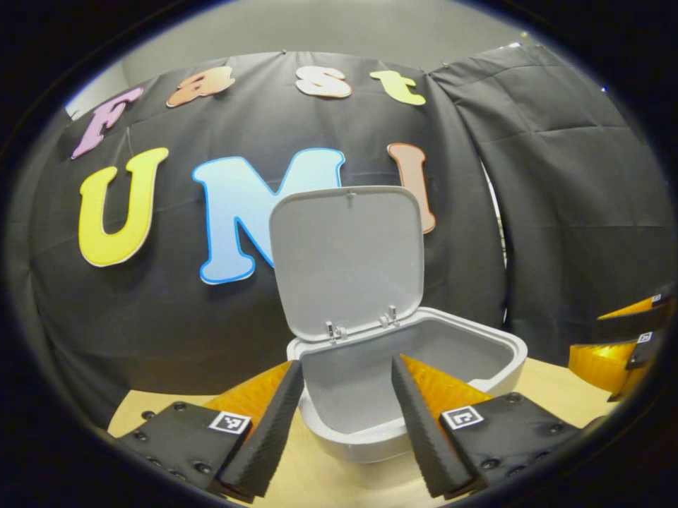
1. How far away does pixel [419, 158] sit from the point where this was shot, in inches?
Around 24.9 inches.
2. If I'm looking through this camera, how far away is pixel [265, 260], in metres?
Estimated at 0.486 metres.
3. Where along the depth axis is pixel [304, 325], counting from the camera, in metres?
About 0.267 metres.
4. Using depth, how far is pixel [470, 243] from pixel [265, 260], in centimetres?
62.1 centimetres or so.
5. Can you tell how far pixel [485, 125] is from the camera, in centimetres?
Around 59.1 centimetres.
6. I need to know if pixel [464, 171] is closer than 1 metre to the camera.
Yep
